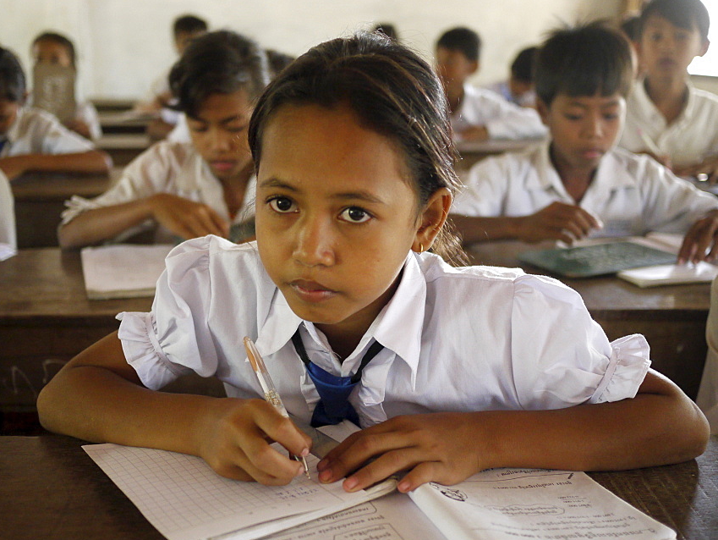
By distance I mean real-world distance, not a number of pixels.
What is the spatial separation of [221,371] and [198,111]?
111 cm

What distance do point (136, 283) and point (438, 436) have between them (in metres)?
0.91

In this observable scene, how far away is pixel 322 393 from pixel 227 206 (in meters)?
1.33

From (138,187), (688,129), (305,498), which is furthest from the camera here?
(688,129)

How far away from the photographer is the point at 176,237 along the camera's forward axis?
217cm

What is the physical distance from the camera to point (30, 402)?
1463mm

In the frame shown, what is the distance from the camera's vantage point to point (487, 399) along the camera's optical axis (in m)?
1.00

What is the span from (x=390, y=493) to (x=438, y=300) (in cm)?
31

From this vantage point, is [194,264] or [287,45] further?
[287,45]

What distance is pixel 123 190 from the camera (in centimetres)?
220

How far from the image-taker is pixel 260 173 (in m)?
0.88

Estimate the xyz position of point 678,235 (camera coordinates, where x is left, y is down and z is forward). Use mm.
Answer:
(-826, -88, 2042)

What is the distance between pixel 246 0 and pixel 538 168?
564 centimetres

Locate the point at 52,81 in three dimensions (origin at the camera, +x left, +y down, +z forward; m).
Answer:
(2.07, -1.27, 5.22)

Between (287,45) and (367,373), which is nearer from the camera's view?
(367,373)

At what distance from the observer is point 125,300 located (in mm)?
1474

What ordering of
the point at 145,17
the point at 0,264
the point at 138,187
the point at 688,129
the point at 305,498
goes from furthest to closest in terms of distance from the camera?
the point at 145,17, the point at 688,129, the point at 138,187, the point at 0,264, the point at 305,498

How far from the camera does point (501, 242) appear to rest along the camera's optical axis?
1.99 m

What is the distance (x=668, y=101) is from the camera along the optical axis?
137 inches

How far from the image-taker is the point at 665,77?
3.43m

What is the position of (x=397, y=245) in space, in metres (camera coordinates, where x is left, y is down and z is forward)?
(-0.04, -0.03, 0.87)

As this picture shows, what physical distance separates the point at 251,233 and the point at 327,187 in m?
0.89

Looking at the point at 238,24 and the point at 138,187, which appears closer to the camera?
the point at 138,187
